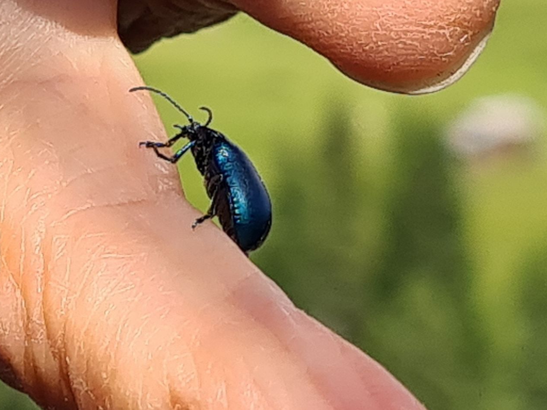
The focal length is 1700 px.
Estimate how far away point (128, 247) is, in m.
0.09
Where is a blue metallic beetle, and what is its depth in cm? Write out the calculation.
Position in the image: (223, 179)
Edges: (150, 87), (264, 239)
Apparent size = √((264 - 150)² + (239 - 87)²) = 190 px
True size ≈ 1.2 cm
Depth = focal length · true size / apparent size = 1700 · 1.2 / 190 = 10.7 cm
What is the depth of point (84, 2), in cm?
9.6
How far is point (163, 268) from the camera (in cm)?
8.7
